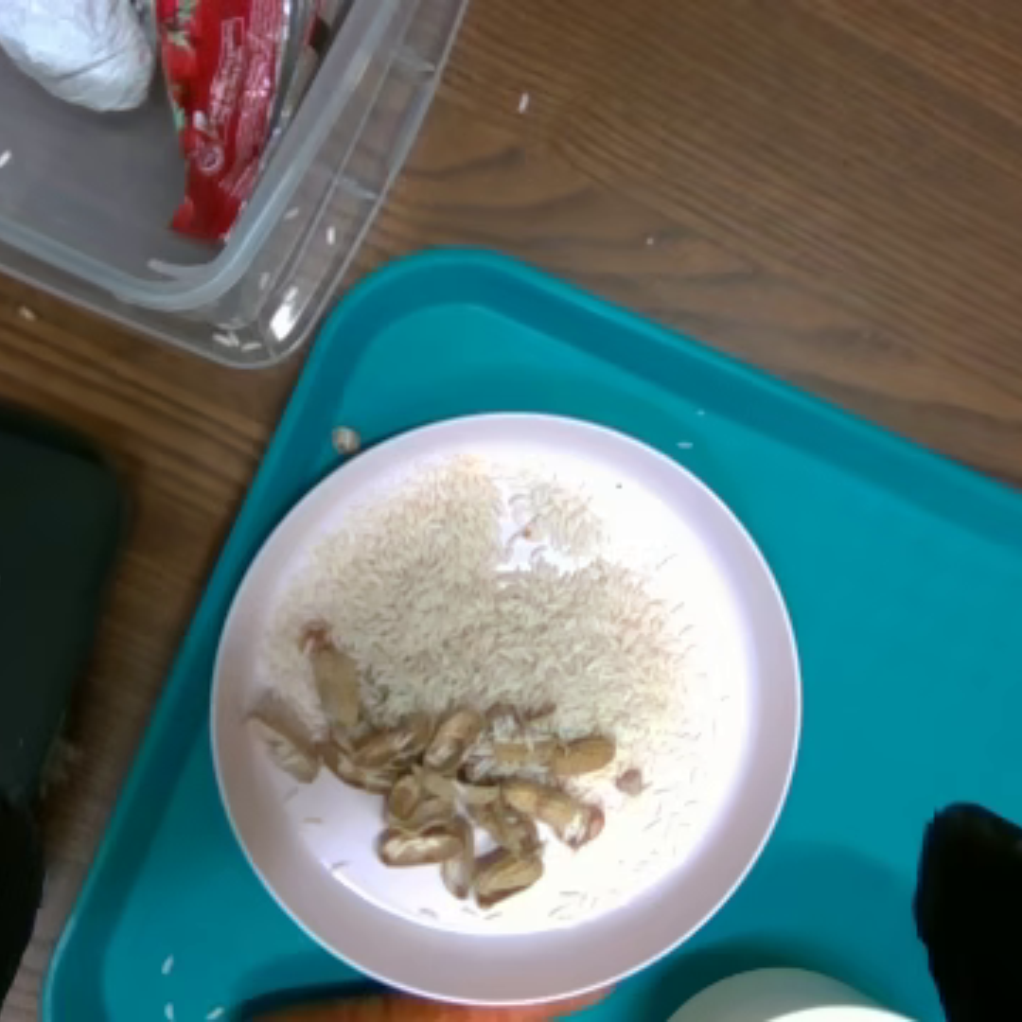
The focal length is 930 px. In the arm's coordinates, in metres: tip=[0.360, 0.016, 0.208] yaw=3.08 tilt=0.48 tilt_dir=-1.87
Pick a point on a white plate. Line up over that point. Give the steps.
White plate: at (444, 955)
Where the gripper would land: (401, 622)
Offset right in the picture ~ 0.016 m
Offset up in the picture ~ -0.107 m
Picture right, in the arm's axes = (cos(yaw), sin(yaw)) = (cos(3.08), sin(3.08)) = (-0.998, 0.062)
Picture up, in the arm's axes = (-sin(yaw), cos(yaw)) = (-0.062, -0.998)
Move = offset right * picture right + offset up * picture up = 0.016 * (-0.998, 0.062) + (-0.107) * (-0.062, -0.998) = (-0.009, 0.108) m
Goal = tip + move = (0.360, 0.016) + (-0.009, 0.108) = (0.351, 0.124) m
Distance to move = sqrt((-0.009)**2 + 0.108**2) = 0.108 m
Lined up before moving (within 0.02 m)? 0.108 >= 0.02, so no
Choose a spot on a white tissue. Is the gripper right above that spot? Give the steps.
White tissue: at (72, 41)
Where the gripper would land: (401, 622)
Offset right in the picture ~ -0.093 m
Offset up in the picture ~ 0.163 m
Picture right, in the arm's axes = (cos(yaw), sin(yaw)) = (cos(3.08), sin(3.08)) = (-0.998, 0.062)
Picture up, in the arm's axes = (-sin(yaw), cos(yaw)) = (-0.062, -0.998)
Move = offset right * picture right + offset up * picture up = -0.093 * (-0.998, 0.062) + 0.163 * (-0.062, -0.998) = (0.083, -0.168) m
Goal = tip + move = (0.360, 0.016) + (0.083, -0.168) = (0.443, -0.152) m
Distance to move = sqrt(0.083**2 + (-0.168)**2) = 0.187 m
Lined up (within 0.02 m)? 0.187 >= 0.02, so no
